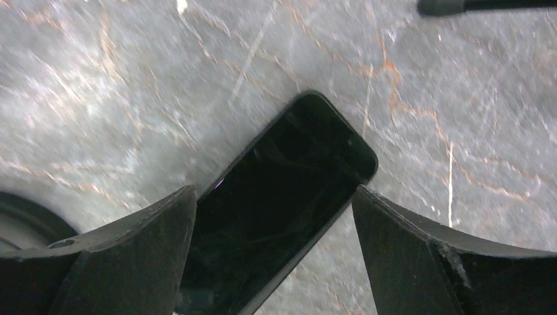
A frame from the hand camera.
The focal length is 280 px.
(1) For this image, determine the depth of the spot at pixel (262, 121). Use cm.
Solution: 16.4cm.
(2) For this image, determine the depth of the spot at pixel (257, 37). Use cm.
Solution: 15.6cm.
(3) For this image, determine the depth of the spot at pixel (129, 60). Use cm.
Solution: 13.9cm.
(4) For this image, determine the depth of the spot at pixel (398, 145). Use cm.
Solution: 19.4cm.
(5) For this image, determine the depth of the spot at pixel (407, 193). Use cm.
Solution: 20.3cm.
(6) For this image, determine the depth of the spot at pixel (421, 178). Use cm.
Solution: 20.5cm.
